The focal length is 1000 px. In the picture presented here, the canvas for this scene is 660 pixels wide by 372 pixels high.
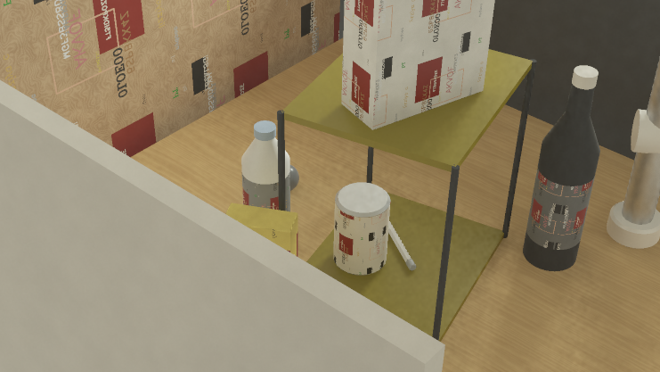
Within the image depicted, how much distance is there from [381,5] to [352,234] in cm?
37.3

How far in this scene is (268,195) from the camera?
137.9 cm

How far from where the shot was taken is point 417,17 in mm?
1087

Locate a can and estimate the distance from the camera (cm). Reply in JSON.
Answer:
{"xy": [361, 228], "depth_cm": 131.3}

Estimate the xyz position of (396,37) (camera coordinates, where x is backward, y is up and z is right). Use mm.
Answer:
(-1086, 161, 73)

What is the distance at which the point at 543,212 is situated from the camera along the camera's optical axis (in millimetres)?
1346

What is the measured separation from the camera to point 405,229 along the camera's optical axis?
144.8 centimetres

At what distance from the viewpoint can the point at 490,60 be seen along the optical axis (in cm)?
127.5

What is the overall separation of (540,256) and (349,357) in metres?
0.816

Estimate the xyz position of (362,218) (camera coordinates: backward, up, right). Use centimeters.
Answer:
(-130.2, -4.2, 4.3)

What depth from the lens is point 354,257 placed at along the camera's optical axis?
1345 millimetres

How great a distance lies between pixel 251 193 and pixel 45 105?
1.099 ft

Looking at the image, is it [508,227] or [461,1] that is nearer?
[461,1]

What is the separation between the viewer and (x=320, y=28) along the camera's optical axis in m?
1.893

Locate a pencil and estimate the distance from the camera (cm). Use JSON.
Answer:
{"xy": [401, 248], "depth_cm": 139.9}

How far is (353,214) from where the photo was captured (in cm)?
130.3

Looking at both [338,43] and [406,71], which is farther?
[338,43]

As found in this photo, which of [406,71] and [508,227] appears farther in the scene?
[508,227]

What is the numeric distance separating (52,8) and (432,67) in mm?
569

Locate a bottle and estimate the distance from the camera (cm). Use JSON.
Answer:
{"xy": [564, 180], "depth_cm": 130.1}
